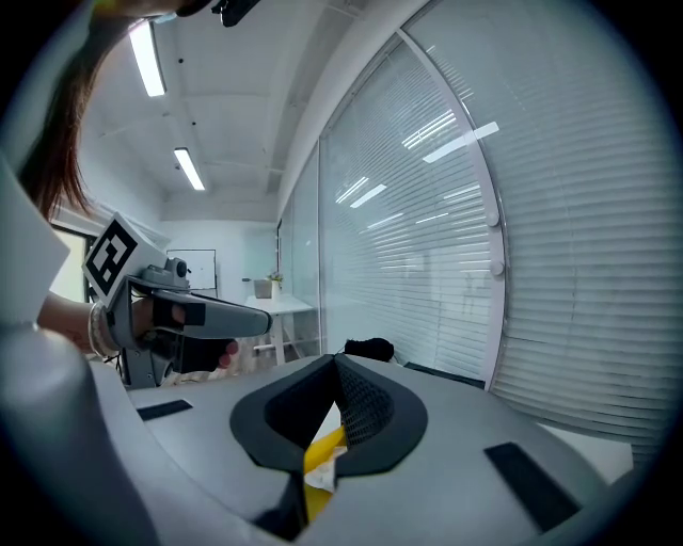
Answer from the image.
From the camera, how far is the spot at pixel [423, 289] (m)?

0.47 metres

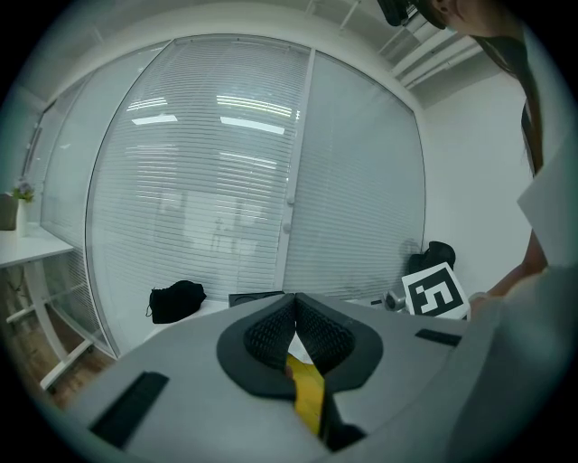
From the camera, how far is the spot at pixel [339, 259] (m)?

0.62 metres

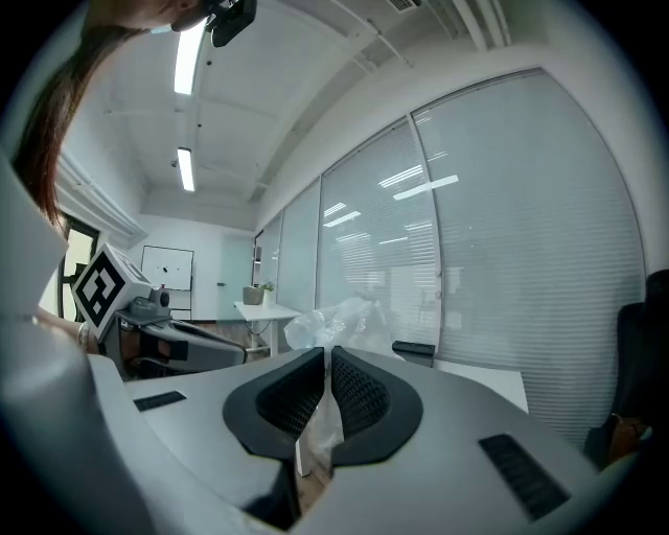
From the camera, how far is the spot at pixel [468, 345] (m)?

0.55 metres

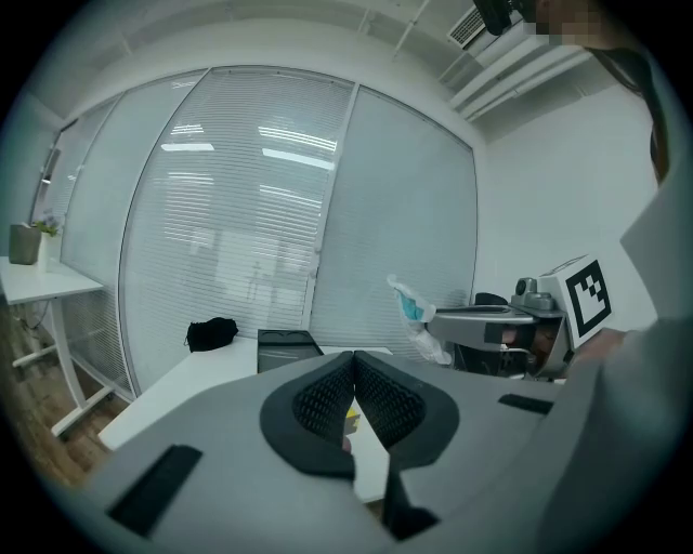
From the camera, how far is the spot at pixel [288, 290] (m)?

0.69 metres

